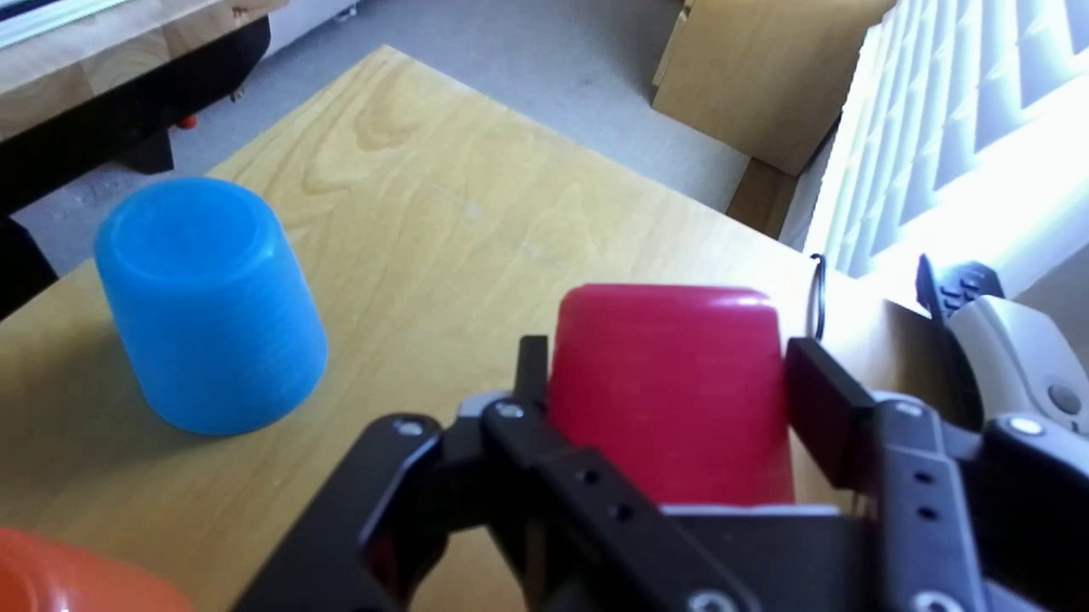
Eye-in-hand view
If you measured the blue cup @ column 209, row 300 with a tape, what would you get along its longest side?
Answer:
10.2 cm
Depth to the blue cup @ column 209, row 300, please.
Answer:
20.6 cm
